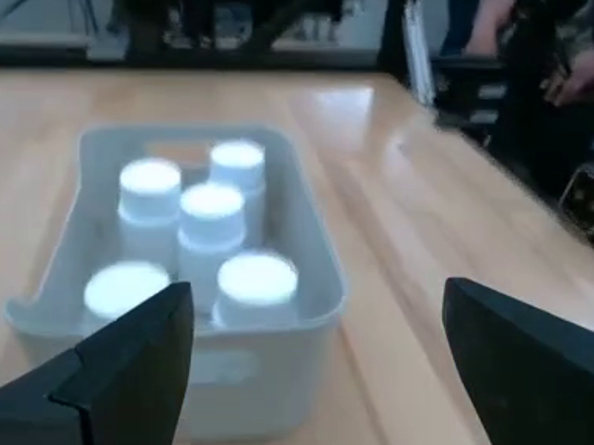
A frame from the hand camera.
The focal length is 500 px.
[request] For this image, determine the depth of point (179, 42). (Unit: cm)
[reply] 69 centimetres
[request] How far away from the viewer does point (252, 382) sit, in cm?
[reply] 21 centimetres
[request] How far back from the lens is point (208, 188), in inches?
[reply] 11 inches
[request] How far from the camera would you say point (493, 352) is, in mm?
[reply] 89 millimetres
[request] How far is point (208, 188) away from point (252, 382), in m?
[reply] 0.12 metres
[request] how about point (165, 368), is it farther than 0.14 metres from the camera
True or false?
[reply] False
